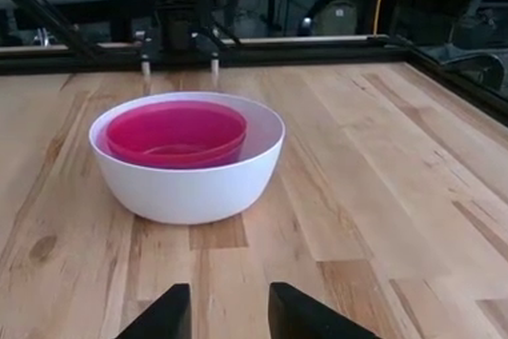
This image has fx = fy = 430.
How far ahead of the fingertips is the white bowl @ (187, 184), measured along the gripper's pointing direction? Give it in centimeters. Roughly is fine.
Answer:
21 centimeters
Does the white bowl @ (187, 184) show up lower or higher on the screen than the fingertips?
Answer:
higher
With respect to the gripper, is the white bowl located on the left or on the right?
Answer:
left
